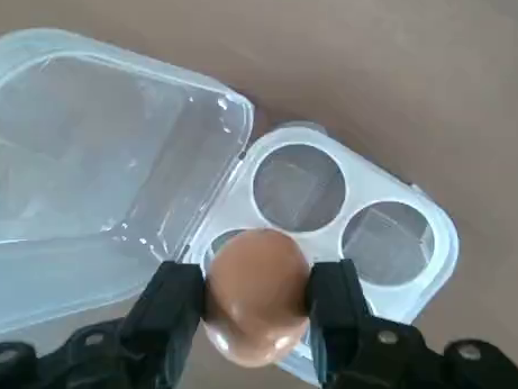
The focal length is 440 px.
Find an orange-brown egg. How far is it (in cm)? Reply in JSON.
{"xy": [255, 295], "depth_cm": 12.8}
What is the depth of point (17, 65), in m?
0.10
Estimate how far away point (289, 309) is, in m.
0.13
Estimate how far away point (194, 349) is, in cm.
24.6
